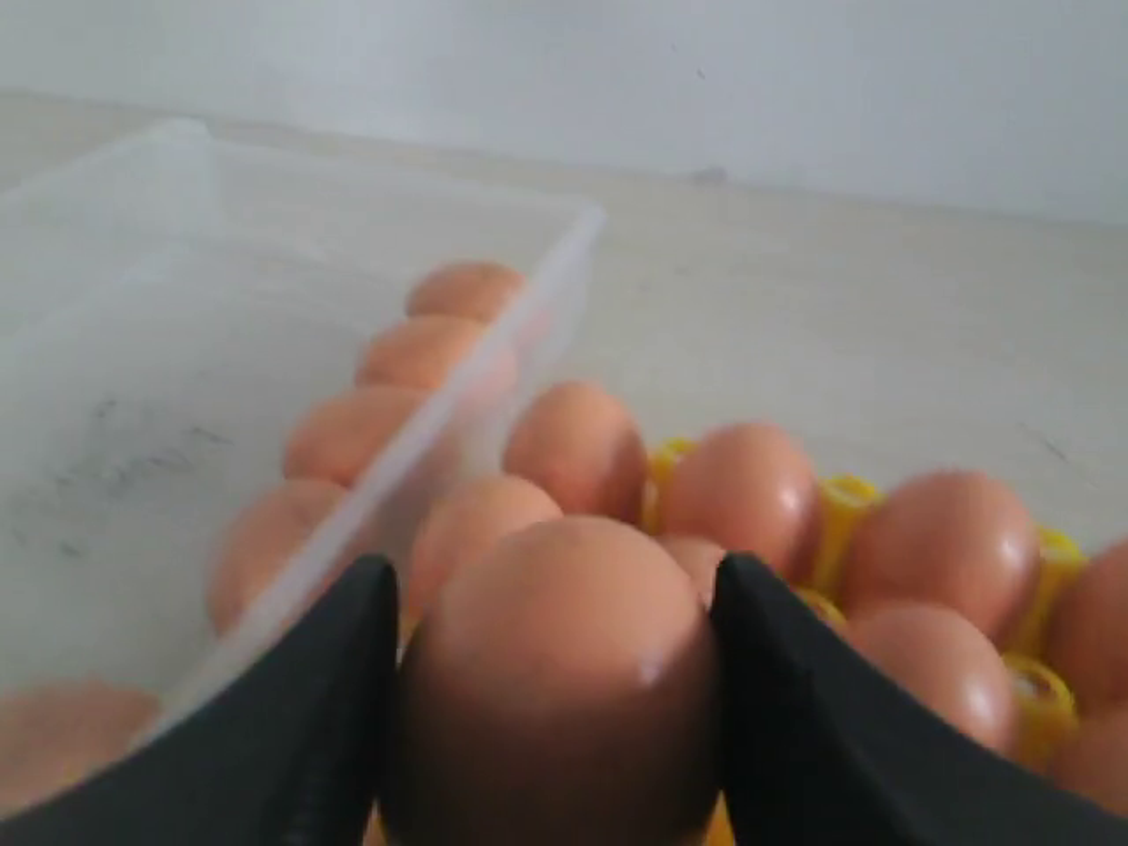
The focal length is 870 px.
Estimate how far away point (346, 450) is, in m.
0.27
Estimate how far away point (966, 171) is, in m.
0.49
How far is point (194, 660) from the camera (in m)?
0.25
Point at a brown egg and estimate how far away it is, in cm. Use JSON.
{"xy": [557, 714], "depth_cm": 8.7}
